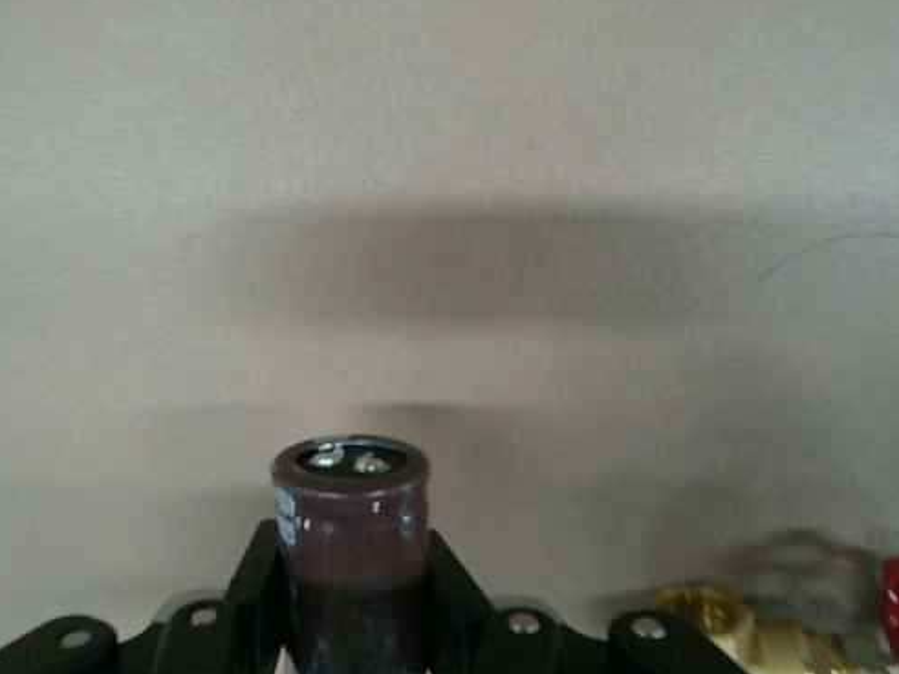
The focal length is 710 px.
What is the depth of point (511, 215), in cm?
17.9
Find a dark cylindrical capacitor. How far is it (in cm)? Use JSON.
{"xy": [352, 508], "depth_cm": 12.1}
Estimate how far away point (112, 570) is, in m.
0.195
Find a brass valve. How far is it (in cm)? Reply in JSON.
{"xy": [808, 669], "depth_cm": 16.7}
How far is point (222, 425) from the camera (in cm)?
18.8
